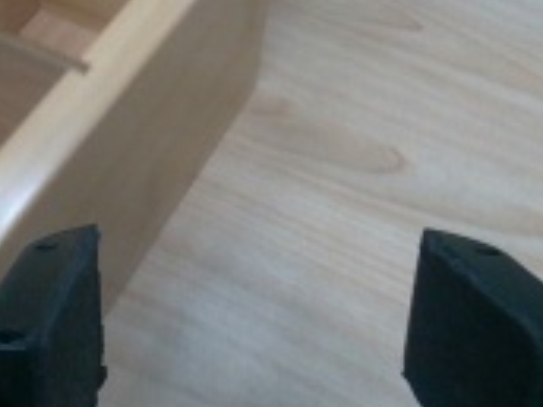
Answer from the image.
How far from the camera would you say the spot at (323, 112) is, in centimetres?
Around 23.5 centimeters
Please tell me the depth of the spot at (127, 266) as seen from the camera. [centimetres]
Around 18.4 centimeters
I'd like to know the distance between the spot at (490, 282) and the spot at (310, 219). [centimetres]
Around 12.4 centimeters
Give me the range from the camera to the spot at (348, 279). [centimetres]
Around 20.0 centimeters
